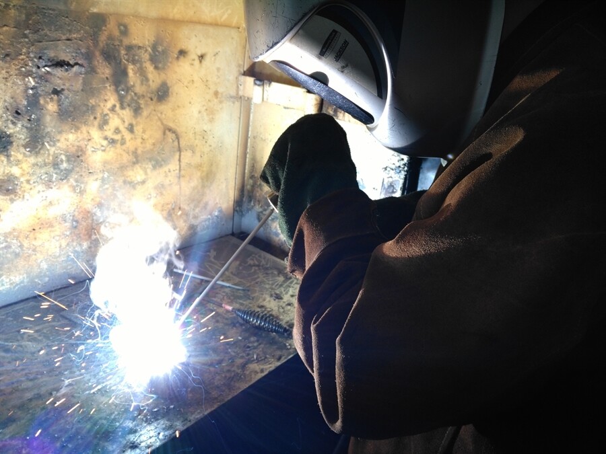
Operator: Tell me how far it is between point (577,307) and the coiled metal spring at (261,321).
Robot: Roughly 67.8 centimetres
Operator: Give the 3D distance separating the leather welding glove at (308,167) and the welding rod at (227,265).
Robot: Roughly 40.1 centimetres
Operator: The welding rod at (227,265) is how far from the camera?
Robot: Roughly 112.9 centimetres
Operator: In this picture, how far from the camera is the leather welding glove?
Robot: Roughly 78.4 centimetres
